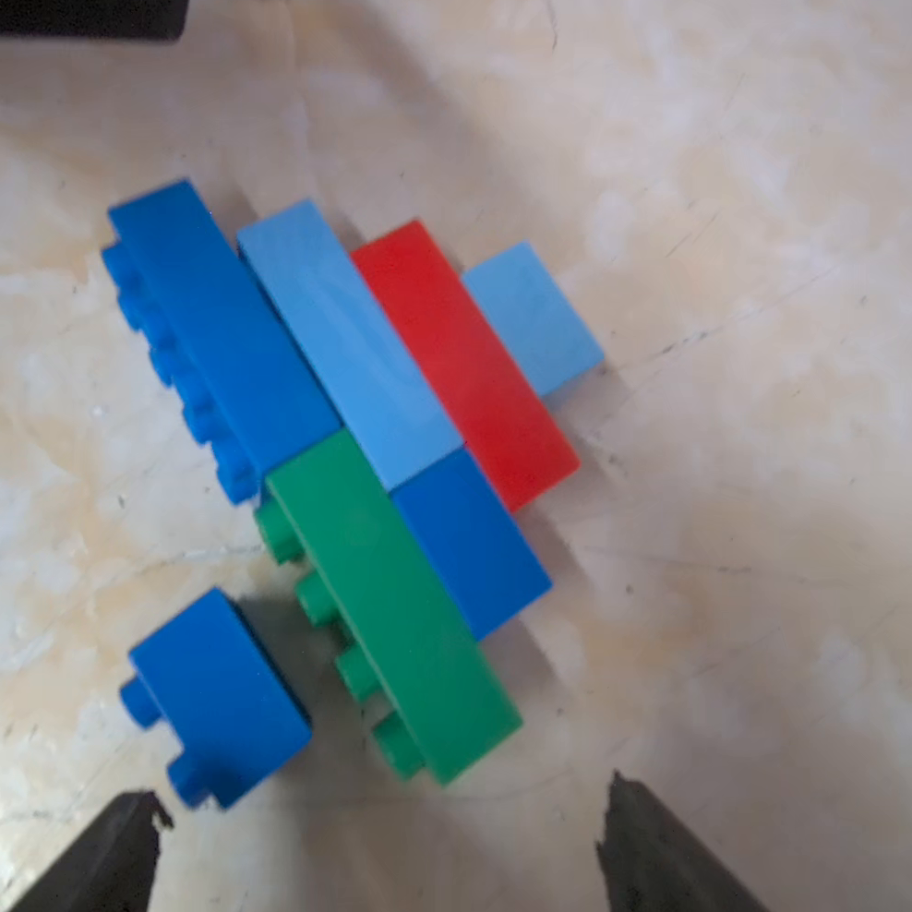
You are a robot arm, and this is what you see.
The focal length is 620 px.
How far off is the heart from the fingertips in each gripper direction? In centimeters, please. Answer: left: 0.1, then up: 4.1, then forward: 5.9
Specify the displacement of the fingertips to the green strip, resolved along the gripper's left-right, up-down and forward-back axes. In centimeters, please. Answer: right: 0.3, then up: 1.5, then forward: 3.6
